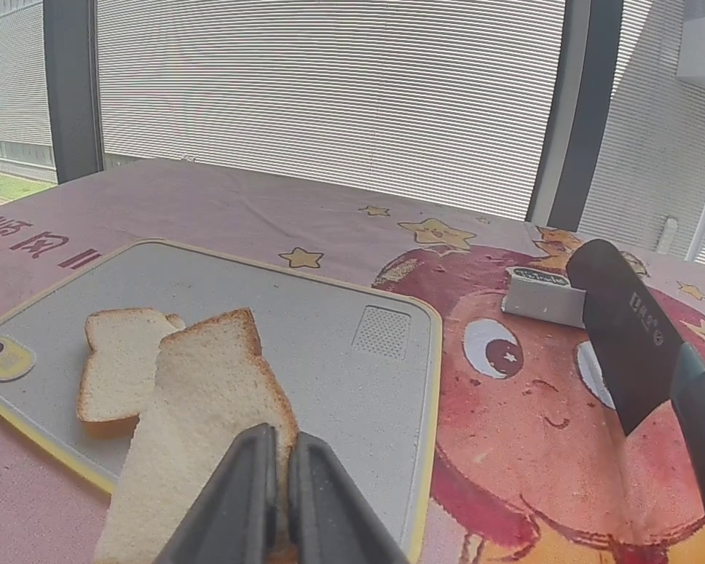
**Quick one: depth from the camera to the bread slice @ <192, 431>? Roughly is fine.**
~9 centimeters.

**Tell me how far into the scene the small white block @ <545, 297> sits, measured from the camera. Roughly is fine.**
~28 centimeters.

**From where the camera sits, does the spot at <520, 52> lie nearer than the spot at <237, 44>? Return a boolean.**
True

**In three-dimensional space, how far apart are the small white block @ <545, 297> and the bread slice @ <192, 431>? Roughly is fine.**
~26 centimeters.

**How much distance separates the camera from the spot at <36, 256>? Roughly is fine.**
~25 centimeters.

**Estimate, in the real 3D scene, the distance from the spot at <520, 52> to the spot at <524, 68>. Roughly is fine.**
~4 centimeters.

